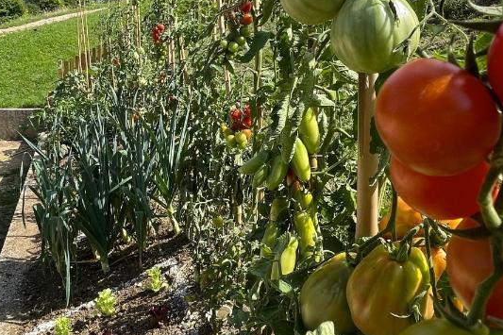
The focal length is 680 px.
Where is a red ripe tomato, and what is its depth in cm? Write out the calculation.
Position in the image: (437, 117)
Opposite edges: (382, 87), (492, 148)
Apparent span = sqrt((492 - 382)^2 + (148 - 87)^2) = 126 px
Physical span: about 5.9 cm
Distance from the camera = focal length * physical span / apparent span = 680 * 5.9 / 126 = 31.8 cm
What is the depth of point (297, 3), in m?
0.560
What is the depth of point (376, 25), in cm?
48.8
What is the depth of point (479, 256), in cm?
34.1
